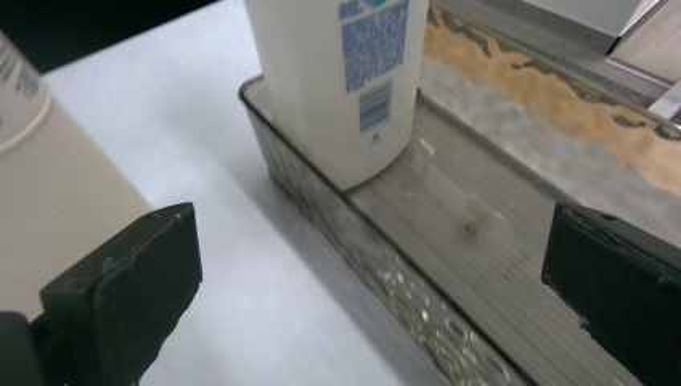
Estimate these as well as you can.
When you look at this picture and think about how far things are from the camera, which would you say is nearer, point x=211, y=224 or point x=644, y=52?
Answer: Point x=211, y=224.
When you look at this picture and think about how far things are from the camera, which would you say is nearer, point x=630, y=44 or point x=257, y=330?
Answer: Point x=257, y=330.
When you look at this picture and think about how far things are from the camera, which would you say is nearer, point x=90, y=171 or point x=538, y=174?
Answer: Point x=90, y=171.
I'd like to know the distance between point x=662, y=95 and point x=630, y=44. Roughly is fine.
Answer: 0.30 m.
